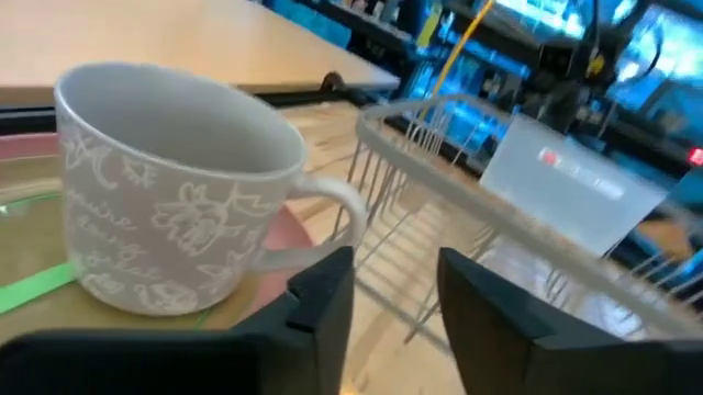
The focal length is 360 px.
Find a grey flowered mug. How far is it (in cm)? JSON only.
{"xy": [165, 198], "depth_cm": 13.2}
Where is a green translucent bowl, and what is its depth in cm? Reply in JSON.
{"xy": [26, 288], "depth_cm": 17.4}
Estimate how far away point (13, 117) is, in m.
0.291
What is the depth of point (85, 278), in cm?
16.7
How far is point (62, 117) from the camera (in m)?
0.129
